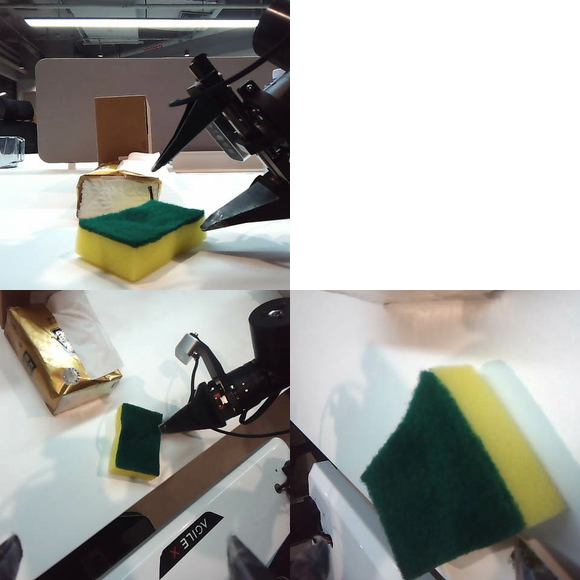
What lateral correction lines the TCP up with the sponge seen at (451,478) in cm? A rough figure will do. 1 centimetre to the right
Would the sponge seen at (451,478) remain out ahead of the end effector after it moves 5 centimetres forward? No
